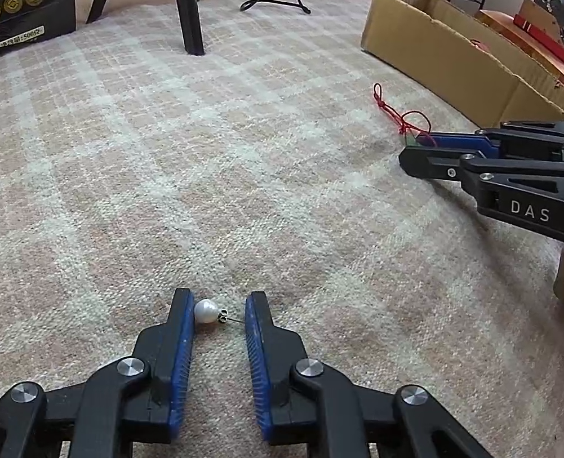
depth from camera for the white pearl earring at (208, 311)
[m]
Approximately 0.113 m

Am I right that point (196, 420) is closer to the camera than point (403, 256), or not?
Yes

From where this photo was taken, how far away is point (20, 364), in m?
Approximately 0.085 m

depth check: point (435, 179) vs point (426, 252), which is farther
Point (435, 179)

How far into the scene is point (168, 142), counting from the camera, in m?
Approximately 0.163 m

